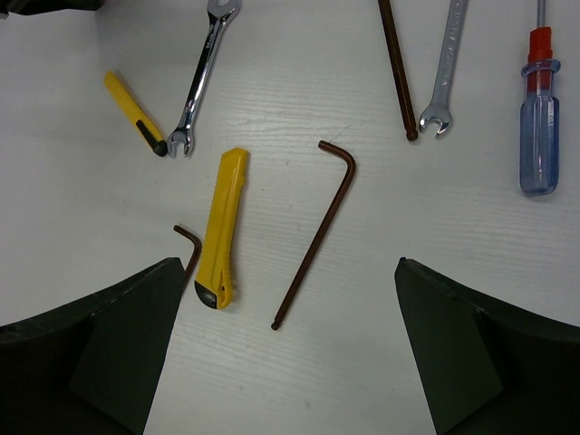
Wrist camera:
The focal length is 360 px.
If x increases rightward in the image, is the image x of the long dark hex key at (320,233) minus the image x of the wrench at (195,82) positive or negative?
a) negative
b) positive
b) positive

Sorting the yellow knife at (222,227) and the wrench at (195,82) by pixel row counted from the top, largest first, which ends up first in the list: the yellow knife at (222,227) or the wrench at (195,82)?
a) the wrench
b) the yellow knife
b) the yellow knife

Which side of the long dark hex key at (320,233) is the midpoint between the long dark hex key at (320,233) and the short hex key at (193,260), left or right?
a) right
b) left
b) left

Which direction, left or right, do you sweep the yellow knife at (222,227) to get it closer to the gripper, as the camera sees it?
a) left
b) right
b) right

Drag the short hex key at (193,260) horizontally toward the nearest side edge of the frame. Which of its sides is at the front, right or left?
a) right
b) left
b) left

